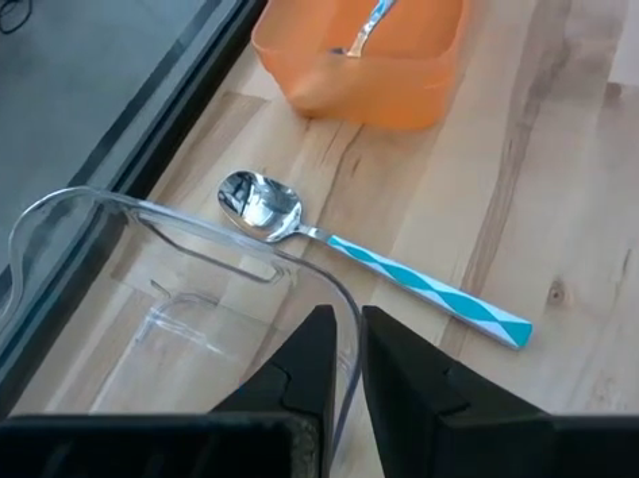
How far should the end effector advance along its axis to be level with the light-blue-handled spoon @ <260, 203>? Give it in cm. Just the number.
17.1
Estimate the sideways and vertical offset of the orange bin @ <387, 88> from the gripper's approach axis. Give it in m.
right: 0.037, up: 0.055
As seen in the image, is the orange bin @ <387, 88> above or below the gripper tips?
Above.
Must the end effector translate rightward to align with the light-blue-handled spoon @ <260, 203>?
No.
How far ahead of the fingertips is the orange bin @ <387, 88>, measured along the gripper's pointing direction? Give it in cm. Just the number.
18.3
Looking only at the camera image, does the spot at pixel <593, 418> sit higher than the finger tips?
No.
